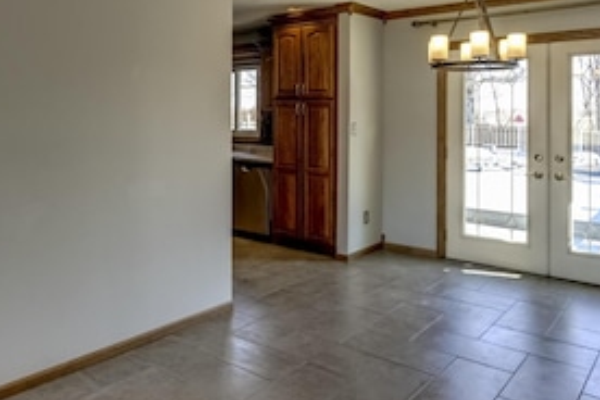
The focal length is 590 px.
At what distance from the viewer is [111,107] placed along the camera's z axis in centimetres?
322

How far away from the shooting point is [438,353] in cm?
363

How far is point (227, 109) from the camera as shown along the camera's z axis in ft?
13.0

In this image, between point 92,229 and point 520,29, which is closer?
point 92,229

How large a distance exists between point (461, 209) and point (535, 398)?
2.67 meters

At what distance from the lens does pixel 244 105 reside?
7.22 m

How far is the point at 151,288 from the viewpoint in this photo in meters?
3.63

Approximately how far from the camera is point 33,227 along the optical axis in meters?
2.92

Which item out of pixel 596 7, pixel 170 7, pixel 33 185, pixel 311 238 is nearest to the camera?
pixel 33 185

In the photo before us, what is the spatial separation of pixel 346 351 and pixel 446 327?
799 millimetres

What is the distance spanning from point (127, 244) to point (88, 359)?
64cm

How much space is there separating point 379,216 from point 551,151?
5.72 ft

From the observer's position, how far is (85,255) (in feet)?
10.5

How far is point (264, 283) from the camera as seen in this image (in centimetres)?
492

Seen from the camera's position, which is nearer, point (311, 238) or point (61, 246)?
point (61, 246)

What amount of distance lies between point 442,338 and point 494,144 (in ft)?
7.16

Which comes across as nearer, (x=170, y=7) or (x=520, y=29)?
(x=170, y=7)

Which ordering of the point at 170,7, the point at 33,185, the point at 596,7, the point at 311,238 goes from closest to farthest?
the point at 33,185 < the point at 170,7 < the point at 596,7 < the point at 311,238

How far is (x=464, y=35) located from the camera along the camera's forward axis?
5.36 meters

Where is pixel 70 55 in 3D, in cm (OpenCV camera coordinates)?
(-123, -77, 295)

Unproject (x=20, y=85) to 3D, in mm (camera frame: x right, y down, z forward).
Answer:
(-1389, -566, 2746)

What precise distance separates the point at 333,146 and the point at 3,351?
3.44 m

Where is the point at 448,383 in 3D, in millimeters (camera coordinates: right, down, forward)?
(738, 908, 3260)
